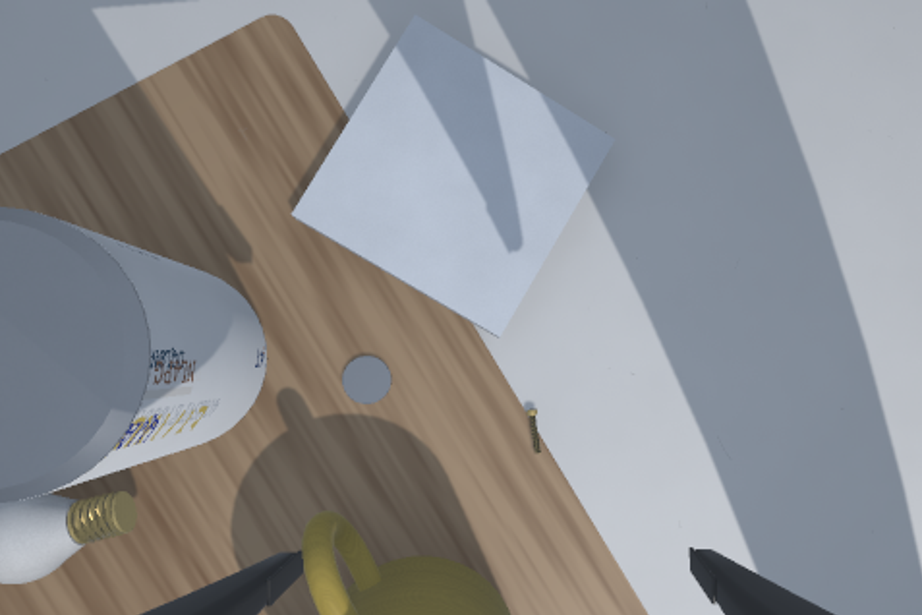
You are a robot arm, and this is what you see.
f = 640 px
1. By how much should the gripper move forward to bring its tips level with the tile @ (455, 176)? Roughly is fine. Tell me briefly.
About 11 cm, forward only.
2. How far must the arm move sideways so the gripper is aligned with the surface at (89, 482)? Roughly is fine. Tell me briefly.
Close to 17 cm to the left.
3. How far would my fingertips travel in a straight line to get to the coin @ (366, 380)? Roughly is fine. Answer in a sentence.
That's about 13 cm.
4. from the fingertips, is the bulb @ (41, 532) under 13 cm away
no
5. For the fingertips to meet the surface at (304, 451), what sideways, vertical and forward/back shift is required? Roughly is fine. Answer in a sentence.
Move 9 cm to the left, 1 cm up and 11 cm forward.
